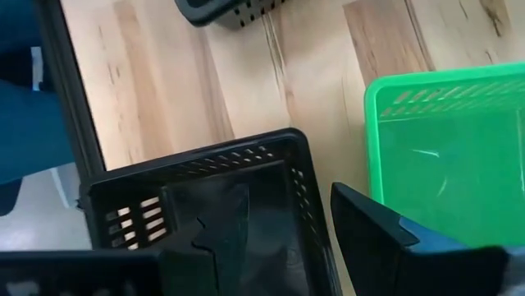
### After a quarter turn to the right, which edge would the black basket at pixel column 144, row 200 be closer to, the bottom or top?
Top.

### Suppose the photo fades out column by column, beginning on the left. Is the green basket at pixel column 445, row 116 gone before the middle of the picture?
No.

